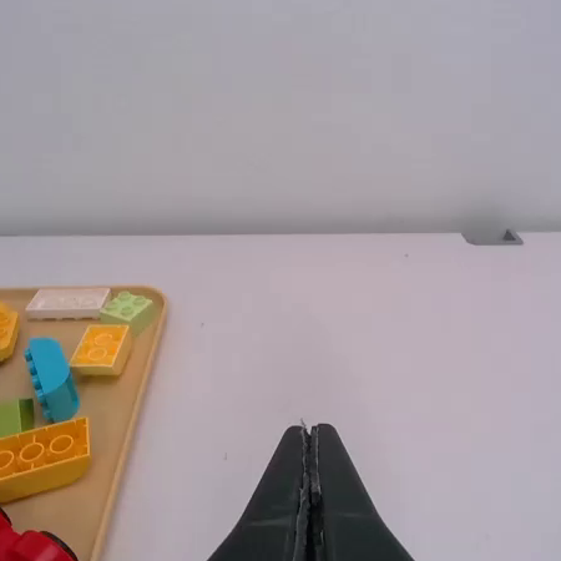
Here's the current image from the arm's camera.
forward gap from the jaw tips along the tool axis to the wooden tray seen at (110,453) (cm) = 15.7
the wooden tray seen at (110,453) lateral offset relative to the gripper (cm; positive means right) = -12.3
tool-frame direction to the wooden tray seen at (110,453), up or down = down
